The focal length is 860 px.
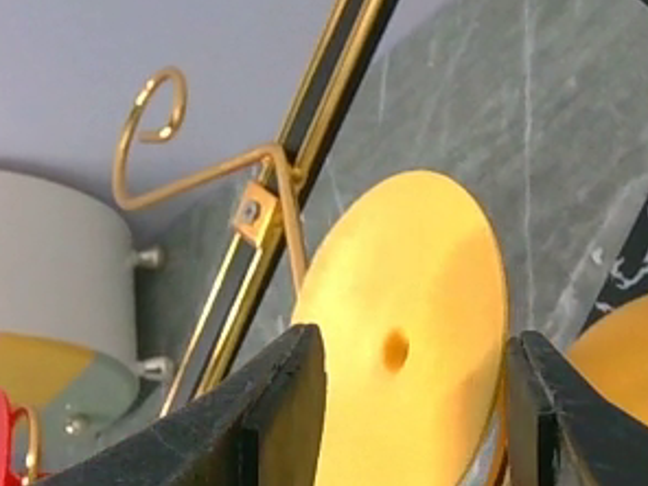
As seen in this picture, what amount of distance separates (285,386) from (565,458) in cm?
4.5

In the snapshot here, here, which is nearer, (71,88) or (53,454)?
(71,88)

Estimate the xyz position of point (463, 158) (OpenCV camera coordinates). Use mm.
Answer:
(99, -59, 601)

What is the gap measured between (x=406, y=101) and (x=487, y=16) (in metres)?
0.093

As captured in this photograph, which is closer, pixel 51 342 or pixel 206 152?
pixel 51 342

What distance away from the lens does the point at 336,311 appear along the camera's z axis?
18.6 centimetres

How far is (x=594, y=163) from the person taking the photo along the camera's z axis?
50.9 centimetres

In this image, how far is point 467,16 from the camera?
633mm

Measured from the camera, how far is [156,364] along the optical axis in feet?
2.705

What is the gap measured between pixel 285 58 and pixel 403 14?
0.344 ft

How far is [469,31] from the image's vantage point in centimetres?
62.7

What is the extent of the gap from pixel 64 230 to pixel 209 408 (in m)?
0.724

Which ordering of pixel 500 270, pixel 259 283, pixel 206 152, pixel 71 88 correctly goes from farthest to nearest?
pixel 206 152
pixel 71 88
pixel 259 283
pixel 500 270

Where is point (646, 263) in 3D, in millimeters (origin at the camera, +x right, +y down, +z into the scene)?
(172, 11, 441)

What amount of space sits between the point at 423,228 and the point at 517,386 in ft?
0.192

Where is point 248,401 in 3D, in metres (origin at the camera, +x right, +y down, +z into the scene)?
(-0.009, 0.020, 0.110)

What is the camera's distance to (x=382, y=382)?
0.170m

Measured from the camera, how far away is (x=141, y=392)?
867 mm

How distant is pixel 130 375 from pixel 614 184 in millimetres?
483

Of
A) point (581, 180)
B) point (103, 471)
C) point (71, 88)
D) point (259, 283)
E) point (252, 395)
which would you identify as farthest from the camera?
point (71, 88)

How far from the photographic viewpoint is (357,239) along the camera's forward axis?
7.37 inches

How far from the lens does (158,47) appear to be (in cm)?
68.8

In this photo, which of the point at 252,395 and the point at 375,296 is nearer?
the point at 252,395
